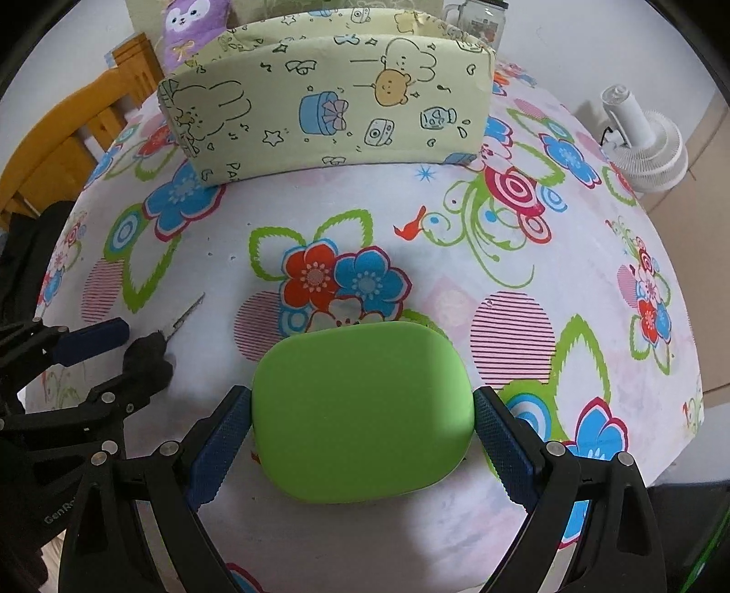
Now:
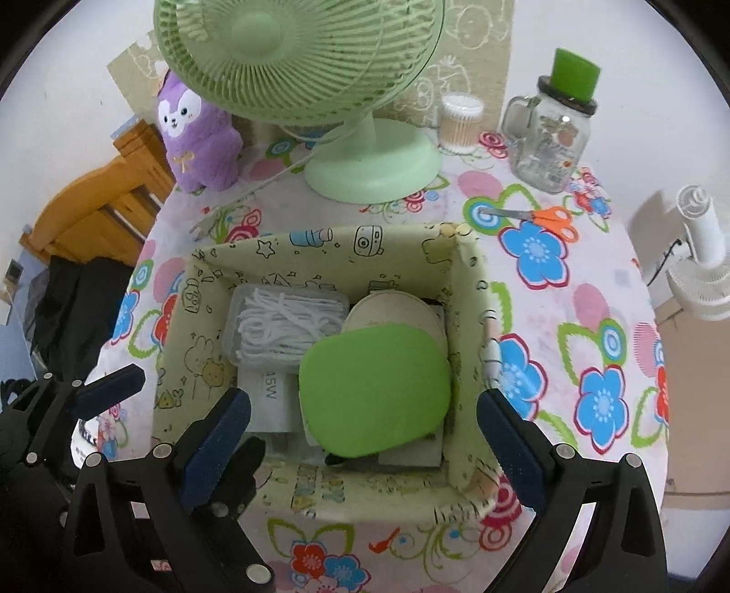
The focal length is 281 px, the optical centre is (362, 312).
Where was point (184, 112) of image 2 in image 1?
[193, 12]
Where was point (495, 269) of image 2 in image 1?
hidden
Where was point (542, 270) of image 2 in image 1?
hidden
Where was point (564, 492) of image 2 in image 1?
on the gripper
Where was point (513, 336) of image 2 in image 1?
hidden
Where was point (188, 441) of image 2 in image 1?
on the gripper
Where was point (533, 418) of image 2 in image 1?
[510, 144]
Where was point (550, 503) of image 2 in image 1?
on the gripper
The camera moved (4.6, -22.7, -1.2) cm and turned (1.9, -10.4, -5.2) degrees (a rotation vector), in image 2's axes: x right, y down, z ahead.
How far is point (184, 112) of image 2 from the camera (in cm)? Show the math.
In image 1: (193, 12)
Lens distortion: too large to triangulate
Estimated depth ~ 24.2 cm
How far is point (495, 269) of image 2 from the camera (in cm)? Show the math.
In image 1: hidden, so can't triangulate
Estimated depth ~ 24.8 cm
